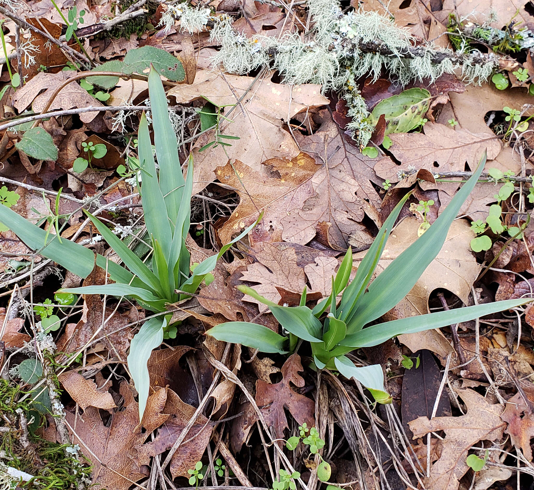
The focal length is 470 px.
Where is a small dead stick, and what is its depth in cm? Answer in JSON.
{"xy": [453, 331], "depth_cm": 36.4}
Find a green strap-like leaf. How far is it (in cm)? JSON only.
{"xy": [424, 322], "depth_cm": 28.4}
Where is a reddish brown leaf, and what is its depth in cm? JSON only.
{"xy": [284, 398], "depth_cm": 33.0}
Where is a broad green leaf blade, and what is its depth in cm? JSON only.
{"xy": [409, 262], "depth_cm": 29.1}
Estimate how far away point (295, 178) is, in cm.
40.8
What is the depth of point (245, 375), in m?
0.350
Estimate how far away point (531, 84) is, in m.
0.449
